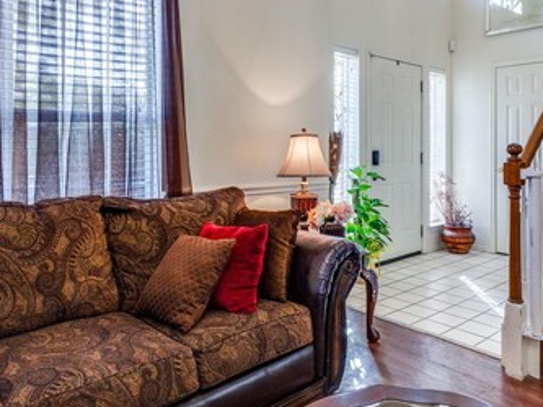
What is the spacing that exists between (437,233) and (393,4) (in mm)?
2482

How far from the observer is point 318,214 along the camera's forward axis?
314 centimetres

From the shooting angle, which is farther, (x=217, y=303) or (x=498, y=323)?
(x=498, y=323)

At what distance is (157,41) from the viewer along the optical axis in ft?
8.64

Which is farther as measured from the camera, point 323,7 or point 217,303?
point 323,7

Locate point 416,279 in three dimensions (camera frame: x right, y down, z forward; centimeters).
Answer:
(126, 64, 433)

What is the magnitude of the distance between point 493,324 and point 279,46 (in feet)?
7.61

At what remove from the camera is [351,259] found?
2315 mm

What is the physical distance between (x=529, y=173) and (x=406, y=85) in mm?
2629

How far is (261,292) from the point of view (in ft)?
7.56

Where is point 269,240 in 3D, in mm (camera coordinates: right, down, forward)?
(-6, 163, 2312)

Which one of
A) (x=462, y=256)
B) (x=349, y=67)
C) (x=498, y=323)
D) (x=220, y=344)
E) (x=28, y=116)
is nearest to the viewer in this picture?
(x=220, y=344)

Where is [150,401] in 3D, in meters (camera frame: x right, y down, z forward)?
(-0.40, 0.64, 1.70)

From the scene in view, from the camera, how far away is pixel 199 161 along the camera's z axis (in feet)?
9.70

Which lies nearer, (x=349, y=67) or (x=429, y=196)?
(x=349, y=67)

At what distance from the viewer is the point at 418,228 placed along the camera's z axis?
516 centimetres

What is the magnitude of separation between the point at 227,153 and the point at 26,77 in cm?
125

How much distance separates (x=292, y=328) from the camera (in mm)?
2146

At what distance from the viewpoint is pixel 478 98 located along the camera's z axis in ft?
17.1

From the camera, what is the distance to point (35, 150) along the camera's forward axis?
7.47 feet

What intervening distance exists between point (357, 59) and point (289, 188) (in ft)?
5.28

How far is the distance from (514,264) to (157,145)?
6.54 ft

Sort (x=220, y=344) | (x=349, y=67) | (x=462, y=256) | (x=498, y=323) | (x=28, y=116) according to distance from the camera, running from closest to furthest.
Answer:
(x=220, y=344)
(x=28, y=116)
(x=498, y=323)
(x=349, y=67)
(x=462, y=256)
